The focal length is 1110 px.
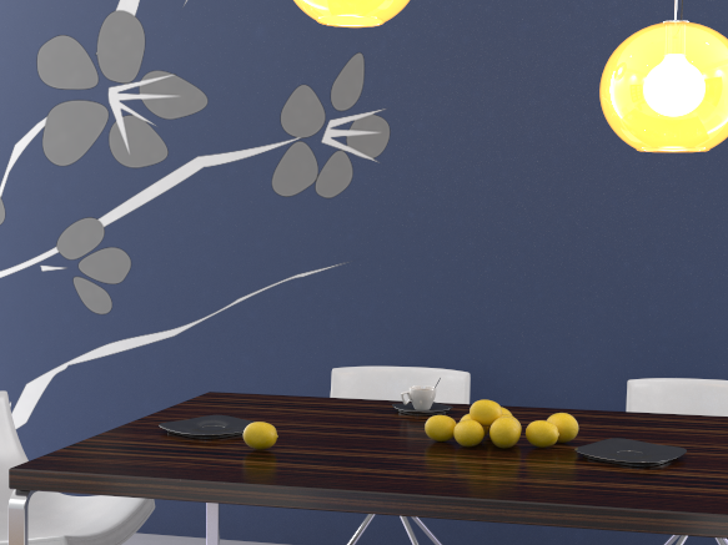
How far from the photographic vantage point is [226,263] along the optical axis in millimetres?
4603

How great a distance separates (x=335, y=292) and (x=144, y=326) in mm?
847

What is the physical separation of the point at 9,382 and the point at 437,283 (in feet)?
6.35

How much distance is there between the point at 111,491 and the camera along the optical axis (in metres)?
2.46

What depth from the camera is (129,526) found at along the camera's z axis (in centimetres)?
323

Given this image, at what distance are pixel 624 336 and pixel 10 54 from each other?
2.83 meters

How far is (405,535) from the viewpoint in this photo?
4459mm

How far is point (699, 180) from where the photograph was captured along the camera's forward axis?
13.4 feet

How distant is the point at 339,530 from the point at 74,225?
1.70 m

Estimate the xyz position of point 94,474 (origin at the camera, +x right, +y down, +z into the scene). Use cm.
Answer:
(-59, 44, 247)

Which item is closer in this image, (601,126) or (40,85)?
(601,126)

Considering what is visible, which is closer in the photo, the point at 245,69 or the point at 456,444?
the point at 456,444

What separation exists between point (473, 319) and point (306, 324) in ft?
2.26

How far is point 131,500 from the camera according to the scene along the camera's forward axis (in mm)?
3335

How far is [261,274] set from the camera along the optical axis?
457 cm

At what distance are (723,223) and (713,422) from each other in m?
1.21

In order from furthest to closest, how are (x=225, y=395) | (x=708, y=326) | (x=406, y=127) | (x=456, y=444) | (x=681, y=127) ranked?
1. (x=406, y=127)
2. (x=708, y=326)
3. (x=225, y=395)
4. (x=456, y=444)
5. (x=681, y=127)

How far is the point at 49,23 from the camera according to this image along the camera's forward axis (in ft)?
15.6

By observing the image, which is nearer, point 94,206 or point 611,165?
point 611,165

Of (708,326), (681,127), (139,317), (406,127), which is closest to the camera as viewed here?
(681,127)

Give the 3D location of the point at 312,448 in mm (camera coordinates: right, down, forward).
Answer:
(-124, 432, 2738)

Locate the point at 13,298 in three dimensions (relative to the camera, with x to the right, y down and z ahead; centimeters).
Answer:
(-150, 11, 487)

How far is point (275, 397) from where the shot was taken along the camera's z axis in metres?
3.50
